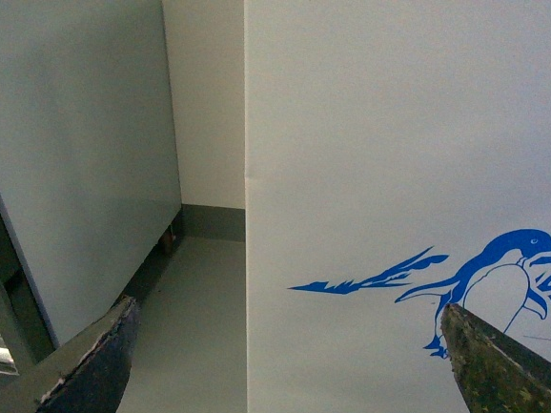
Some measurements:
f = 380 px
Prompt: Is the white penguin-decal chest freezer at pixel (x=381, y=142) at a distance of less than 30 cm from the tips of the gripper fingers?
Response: Yes.

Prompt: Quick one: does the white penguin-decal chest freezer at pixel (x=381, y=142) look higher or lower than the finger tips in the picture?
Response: Higher.

